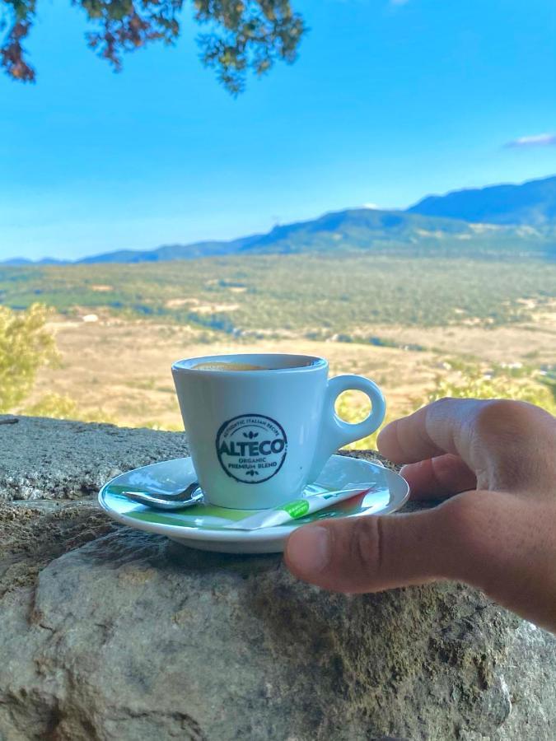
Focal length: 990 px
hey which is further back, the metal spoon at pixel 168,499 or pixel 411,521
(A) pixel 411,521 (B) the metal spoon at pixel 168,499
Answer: (B) the metal spoon at pixel 168,499
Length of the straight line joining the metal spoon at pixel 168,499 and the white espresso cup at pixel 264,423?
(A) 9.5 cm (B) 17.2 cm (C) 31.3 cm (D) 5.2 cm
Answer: (D) 5.2 cm
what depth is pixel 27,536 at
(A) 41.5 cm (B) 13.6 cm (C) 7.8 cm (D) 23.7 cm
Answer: (A) 41.5 cm
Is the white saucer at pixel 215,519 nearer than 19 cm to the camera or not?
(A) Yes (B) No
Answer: (B) No
